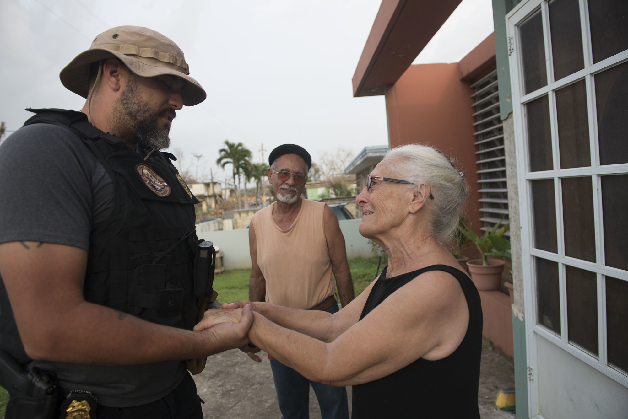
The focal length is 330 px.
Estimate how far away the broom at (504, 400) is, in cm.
276.2
